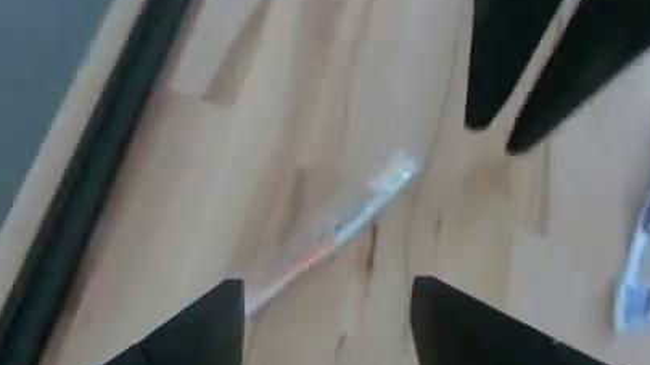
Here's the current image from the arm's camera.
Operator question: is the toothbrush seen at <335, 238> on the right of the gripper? yes
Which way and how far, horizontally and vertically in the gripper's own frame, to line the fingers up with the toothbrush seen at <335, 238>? right: 0.6 inches and down: 2.4 inches
